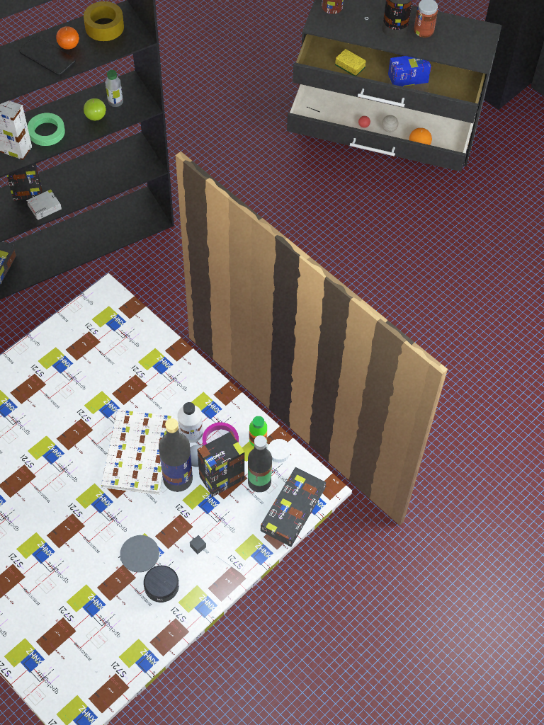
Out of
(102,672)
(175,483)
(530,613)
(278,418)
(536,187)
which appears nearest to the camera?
(102,672)

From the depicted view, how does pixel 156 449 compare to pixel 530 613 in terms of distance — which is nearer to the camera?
pixel 156 449

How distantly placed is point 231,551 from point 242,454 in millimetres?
246

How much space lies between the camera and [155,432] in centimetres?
315.3

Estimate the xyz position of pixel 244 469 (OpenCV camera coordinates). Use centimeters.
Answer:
(-7.0, 27.0, 305.6)

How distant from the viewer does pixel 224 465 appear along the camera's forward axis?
2.97m

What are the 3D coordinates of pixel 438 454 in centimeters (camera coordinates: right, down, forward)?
(53.9, 29.7, 392.1)

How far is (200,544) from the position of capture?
2987 millimetres

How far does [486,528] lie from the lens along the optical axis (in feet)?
12.44

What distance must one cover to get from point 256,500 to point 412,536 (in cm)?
86.4

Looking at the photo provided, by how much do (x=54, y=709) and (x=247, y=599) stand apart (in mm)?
963

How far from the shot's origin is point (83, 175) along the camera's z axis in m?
4.09

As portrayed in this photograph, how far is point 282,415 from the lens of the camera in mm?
3936

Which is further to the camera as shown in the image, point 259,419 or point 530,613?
point 530,613

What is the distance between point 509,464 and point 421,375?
978mm

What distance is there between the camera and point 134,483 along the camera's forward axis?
307.8cm

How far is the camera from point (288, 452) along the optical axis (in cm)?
312.9
